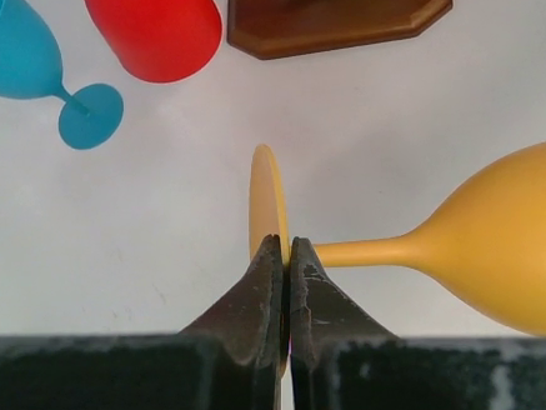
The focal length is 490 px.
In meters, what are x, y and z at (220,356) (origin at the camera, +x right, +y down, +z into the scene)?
(-0.004, 0.012, 0.040)

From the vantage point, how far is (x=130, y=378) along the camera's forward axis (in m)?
0.034

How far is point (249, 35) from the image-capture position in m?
0.467

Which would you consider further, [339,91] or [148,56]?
[339,91]

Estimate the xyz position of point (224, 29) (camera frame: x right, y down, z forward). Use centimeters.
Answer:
(-5.0, -18.0, 49.3)

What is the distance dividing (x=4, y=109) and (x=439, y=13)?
468 mm

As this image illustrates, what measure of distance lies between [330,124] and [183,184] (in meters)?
0.146

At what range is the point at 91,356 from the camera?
3.5 centimetres

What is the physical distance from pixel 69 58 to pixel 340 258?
489 mm

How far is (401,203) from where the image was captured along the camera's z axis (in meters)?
0.395

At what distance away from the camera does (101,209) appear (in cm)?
47.2

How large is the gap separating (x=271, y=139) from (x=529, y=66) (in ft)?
0.755

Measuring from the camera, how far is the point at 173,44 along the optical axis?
1.064ft

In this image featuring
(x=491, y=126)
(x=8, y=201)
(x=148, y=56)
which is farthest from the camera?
(x=8, y=201)

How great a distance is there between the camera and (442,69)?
417mm

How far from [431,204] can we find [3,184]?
0.428 meters

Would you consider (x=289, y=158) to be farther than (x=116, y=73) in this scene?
No

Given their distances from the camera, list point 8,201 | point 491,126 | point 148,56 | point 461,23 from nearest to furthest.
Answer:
point 148,56
point 491,126
point 461,23
point 8,201

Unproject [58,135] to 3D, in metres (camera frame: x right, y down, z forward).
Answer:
(-0.224, -0.073, 0.513)

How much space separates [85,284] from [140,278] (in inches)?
2.19

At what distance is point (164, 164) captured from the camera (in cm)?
46.7

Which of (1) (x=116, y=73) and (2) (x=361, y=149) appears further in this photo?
(1) (x=116, y=73)

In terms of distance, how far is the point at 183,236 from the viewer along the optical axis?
440mm
